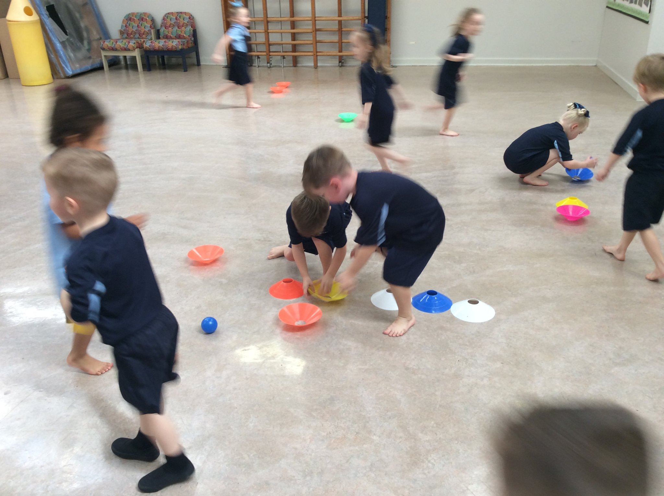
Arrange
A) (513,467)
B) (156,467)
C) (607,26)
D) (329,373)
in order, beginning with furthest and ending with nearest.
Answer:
(607,26) → (329,373) → (156,467) → (513,467)

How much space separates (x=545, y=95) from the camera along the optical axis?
22.9ft

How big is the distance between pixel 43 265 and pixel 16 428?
141 centimetres

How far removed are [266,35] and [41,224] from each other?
646 centimetres

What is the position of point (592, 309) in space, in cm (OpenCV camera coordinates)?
(134, 32, 279)

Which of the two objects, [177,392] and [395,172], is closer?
[177,392]

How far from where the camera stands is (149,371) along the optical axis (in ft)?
5.66

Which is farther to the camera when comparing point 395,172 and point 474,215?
point 395,172

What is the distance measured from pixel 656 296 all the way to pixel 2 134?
6.35 m

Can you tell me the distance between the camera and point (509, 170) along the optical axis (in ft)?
14.8

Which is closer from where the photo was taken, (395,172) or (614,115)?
(395,172)

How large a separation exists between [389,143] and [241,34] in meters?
2.79

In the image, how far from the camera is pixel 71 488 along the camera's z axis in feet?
6.20

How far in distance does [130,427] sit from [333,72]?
7759 mm

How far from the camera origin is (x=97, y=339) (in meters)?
2.64

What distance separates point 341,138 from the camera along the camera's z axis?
219 inches

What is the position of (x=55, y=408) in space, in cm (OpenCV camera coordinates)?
(-114, 67, 224)

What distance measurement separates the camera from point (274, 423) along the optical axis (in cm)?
215

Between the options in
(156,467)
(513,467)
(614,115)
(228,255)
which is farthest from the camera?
(614,115)

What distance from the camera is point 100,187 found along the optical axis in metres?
1.60

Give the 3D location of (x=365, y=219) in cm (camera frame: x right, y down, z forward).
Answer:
(15, -12, 235)

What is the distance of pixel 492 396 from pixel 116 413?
154 cm

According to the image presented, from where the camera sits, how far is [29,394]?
7.59ft
